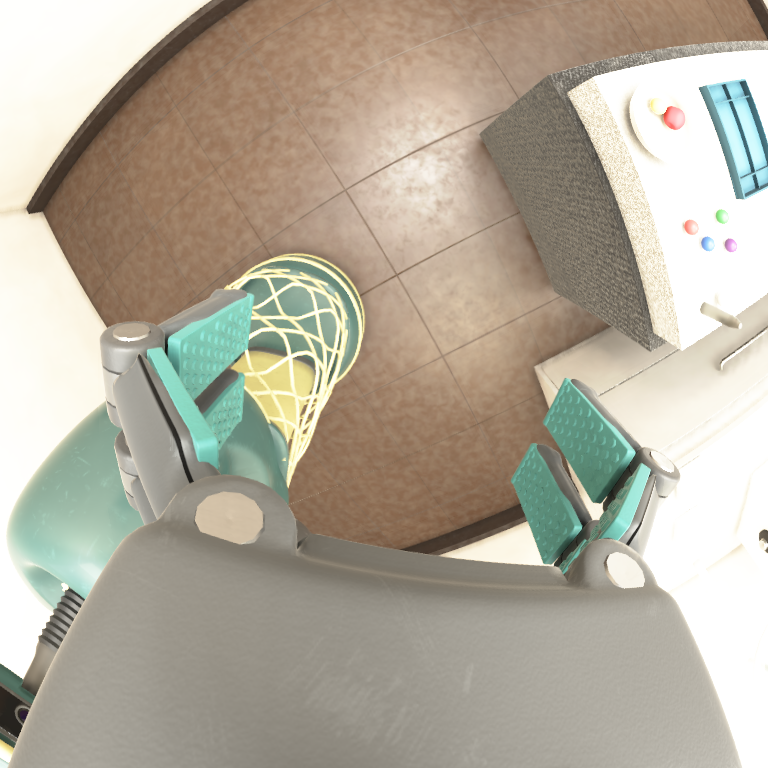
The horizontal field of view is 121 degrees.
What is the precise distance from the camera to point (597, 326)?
1.461 metres

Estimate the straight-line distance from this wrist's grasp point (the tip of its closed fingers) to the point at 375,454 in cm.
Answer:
170.8

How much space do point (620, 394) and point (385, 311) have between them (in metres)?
0.967

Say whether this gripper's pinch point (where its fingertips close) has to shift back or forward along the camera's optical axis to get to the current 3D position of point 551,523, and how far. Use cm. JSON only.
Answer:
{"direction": "back", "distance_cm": 2.1}

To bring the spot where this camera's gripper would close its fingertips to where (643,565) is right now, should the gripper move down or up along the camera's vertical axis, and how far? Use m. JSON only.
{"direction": "down", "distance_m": 0.024}

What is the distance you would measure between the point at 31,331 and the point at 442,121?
1943mm

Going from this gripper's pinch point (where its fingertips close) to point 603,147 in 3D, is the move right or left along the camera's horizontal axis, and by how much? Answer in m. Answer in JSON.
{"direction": "right", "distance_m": 0.435}

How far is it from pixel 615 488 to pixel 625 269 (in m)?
0.846

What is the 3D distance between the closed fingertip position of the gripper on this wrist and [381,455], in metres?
1.710

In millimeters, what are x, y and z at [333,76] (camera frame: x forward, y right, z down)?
(1042, -194, -1184)

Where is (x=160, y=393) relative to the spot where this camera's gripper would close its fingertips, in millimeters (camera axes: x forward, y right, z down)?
(-75, -44, -4)

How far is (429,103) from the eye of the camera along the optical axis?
109.0 centimetres

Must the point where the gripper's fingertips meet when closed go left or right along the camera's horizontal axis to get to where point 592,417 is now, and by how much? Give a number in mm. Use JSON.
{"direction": "right", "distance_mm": 60}

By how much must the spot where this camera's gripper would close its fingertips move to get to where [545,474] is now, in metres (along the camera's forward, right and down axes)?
(-0.009, 0.053, 0.027)

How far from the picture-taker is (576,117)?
1.753ft

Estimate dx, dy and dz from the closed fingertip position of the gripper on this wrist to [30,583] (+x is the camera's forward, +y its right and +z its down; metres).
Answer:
(0.139, -0.481, 0.263)

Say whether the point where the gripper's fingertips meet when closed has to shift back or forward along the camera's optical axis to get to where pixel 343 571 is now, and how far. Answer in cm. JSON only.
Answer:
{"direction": "back", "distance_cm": 9.4}

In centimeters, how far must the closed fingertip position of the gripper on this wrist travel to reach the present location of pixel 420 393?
152.0

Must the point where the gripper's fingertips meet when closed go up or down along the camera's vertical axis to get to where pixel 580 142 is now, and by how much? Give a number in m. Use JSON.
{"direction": "up", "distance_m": 0.512}

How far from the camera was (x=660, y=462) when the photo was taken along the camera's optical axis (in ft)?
0.255
